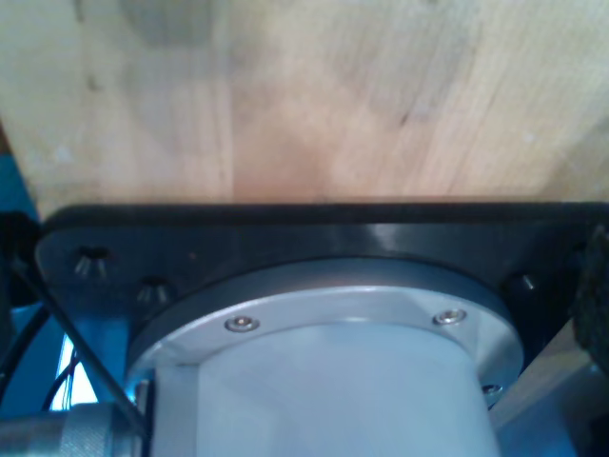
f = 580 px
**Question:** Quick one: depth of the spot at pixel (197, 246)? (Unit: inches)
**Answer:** 5.1 inches

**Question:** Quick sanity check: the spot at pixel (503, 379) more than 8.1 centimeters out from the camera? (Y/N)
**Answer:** Y

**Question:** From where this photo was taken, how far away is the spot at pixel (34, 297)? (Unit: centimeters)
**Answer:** 13.8 centimeters

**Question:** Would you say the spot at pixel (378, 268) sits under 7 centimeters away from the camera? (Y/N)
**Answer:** N

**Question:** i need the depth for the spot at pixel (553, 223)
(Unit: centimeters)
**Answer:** 13.6 centimeters

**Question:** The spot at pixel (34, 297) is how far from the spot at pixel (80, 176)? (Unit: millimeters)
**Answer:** 39 millimeters

